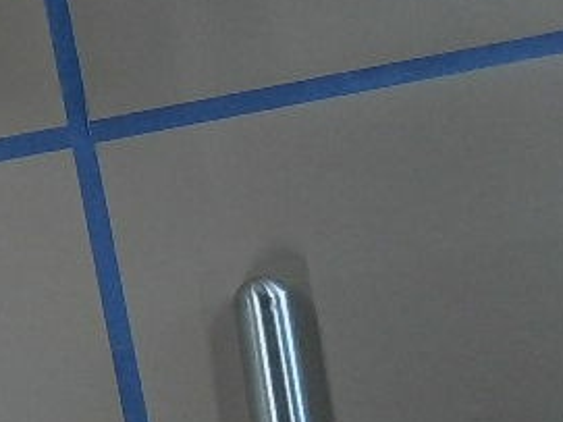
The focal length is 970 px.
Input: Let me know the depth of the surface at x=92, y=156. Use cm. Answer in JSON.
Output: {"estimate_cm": 40.5}
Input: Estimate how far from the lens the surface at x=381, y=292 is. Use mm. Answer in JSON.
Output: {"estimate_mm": 421}
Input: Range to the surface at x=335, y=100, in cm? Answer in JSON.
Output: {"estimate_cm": 42.2}
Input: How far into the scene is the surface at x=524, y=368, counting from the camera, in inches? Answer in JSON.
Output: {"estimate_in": 16.9}
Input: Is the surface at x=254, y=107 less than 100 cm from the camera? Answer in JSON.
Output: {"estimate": true}
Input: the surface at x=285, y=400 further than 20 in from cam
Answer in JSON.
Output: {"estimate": false}
